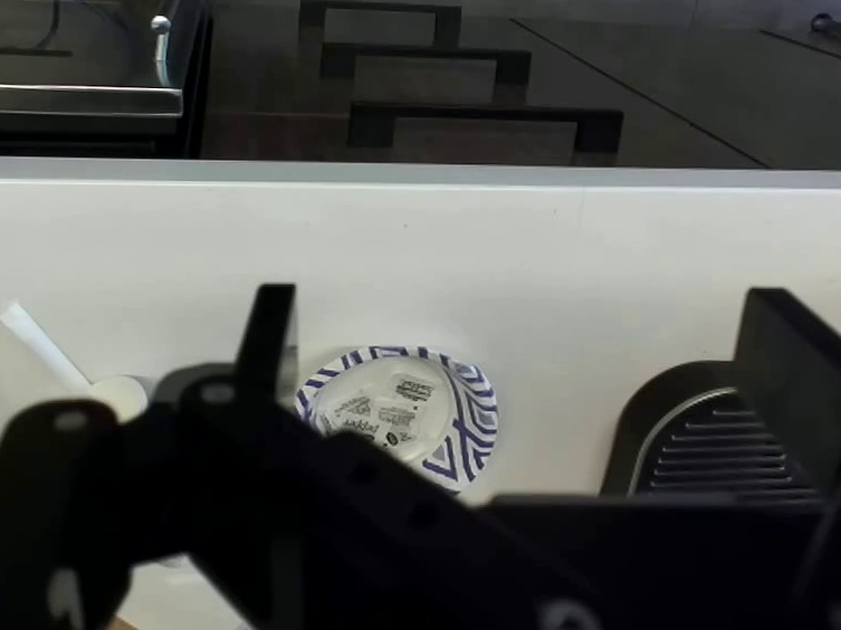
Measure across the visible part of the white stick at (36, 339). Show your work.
Actual size ≈ 7.3 cm
Edge pixels: (7, 309), (85, 389)
Apparent size = √((85 - 7)² + (389 - 309)²) = 112 px
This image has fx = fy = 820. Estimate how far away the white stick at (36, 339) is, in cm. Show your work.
Depth = focal length × actual size / apparent size = 820 × 7.3 / 112 = 53.4 cm
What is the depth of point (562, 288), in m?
0.565
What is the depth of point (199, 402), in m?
0.112
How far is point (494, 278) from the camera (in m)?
0.554
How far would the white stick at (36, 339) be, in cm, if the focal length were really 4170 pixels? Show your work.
Depth = focal length × actual size / apparent size = 4170 × 7.3 / 112 = 271.8 cm
